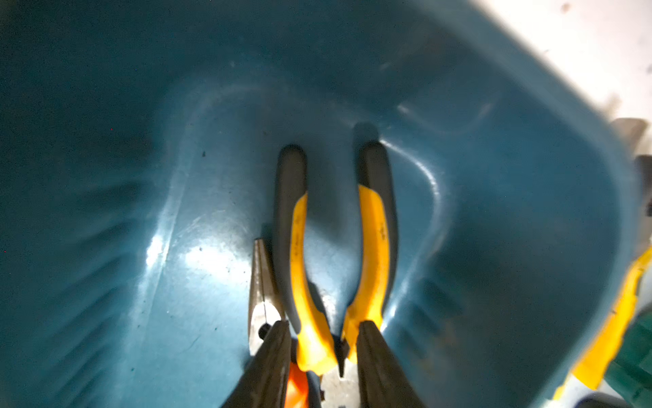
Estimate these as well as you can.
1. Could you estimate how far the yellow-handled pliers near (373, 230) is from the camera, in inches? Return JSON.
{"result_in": 4.1}
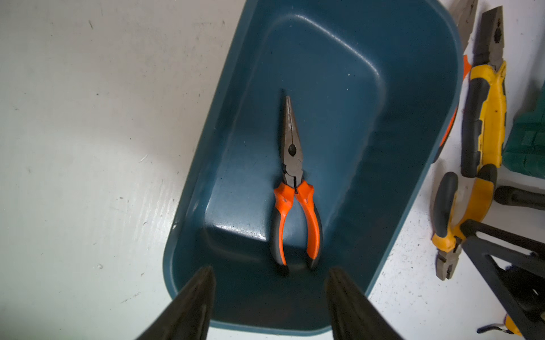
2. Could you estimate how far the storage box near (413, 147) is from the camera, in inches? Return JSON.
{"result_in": 6.5}
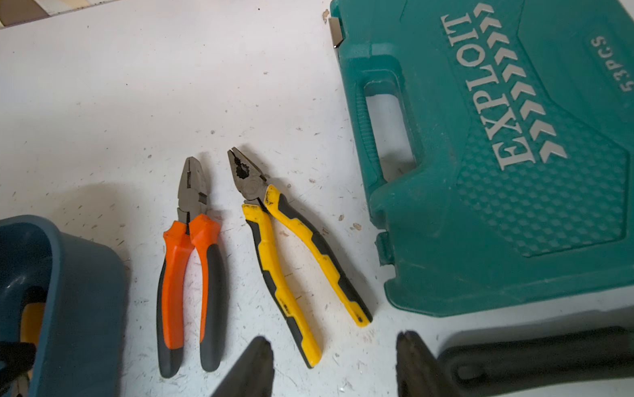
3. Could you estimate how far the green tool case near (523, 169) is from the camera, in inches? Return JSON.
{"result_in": 5.9}
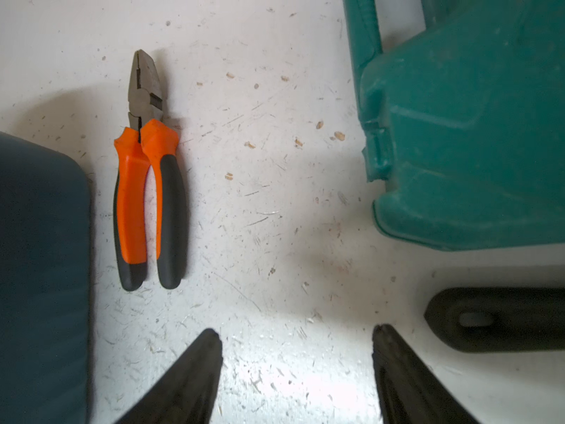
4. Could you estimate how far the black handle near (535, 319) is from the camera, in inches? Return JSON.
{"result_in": 3.9}
